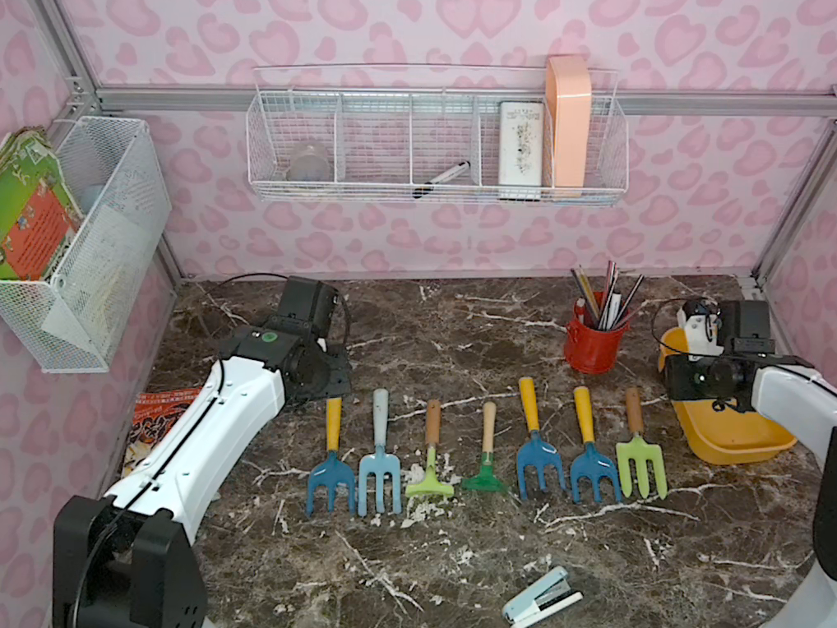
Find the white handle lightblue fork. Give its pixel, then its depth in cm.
(380, 464), 97.2 cm
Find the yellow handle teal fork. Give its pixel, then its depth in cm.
(329, 472), 96.4 cm
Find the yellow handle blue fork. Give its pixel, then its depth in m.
(536, 452), 0.979 m
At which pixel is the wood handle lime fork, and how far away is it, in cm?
(638, 450), 98.5 cm
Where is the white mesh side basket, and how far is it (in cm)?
(73, 319), 73.3 cm
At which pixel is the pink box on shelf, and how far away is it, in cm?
(570, 90), 82.9 cm
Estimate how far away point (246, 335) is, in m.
0.62
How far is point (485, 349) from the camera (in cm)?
112.1
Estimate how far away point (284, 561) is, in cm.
87.7
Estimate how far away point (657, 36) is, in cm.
92.2
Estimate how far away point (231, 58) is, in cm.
93.9
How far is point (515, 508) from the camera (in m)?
0.93
